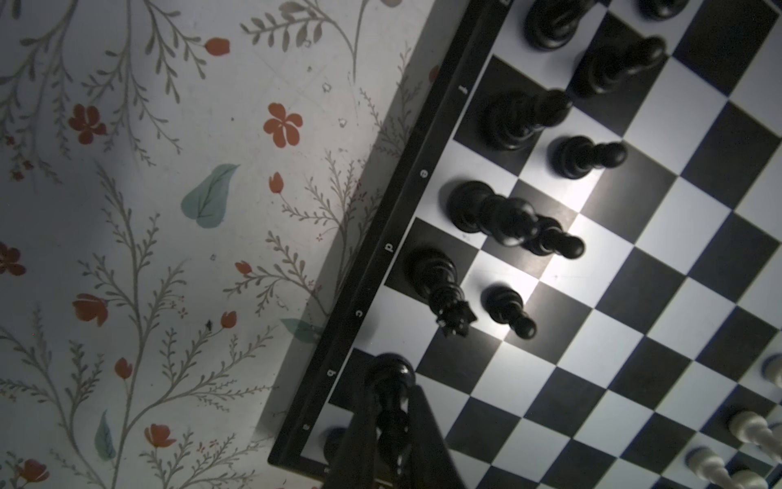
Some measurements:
Q1. Along the viewing direction, how far away is the black pawn located at (503, 304)? Measure in cm.
A1. Roughly 11.8 cm.

Q2. Can I get the width of the black pawn located at (503, 304)? Measure in cm.
A2. Roughly 1.3 cm.

Q3. From this photo, how wide is the black plastic chessman located at (579, 155)? Measure in cm.
A3. Roughly 1.4 cm.

Q4. What is the true length of the black pawn located at (503, 304), not its size in pixels? Measure in cm.
A4. Roughly 2.4 cm.

Q5. Tell me how far into the scene the black plastic chessman located at (579, 155) sits, measured from the camera. Measure in cm.
A5. Roughly 10.4 cm.

Q6. Need depth of the board located at (587, 406) from the camera. Measure in cm.
A6. Roughly 14.3 cm.

Q7. Could you tell me how far apart the black plastic chessman located at (579, 155) and the black pawn located at (503, 304) really are? Measure in cm.
A7. Roughly 6.2 cm.

